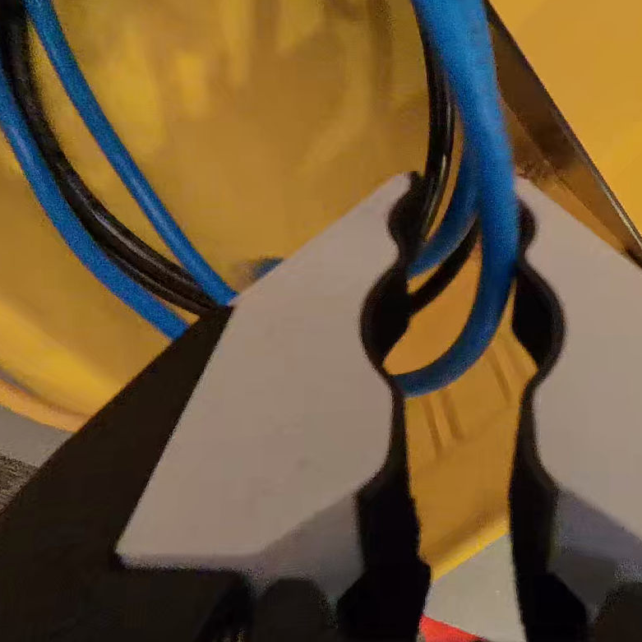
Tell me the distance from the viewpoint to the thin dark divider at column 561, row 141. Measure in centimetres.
Roughly 16.0cm.

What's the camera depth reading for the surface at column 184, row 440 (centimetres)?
Roughly 8.1cm.

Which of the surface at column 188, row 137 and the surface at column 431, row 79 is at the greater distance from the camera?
The surface at column 188, row 137.

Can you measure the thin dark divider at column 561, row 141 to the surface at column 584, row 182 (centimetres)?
Roughly 1.3cm.

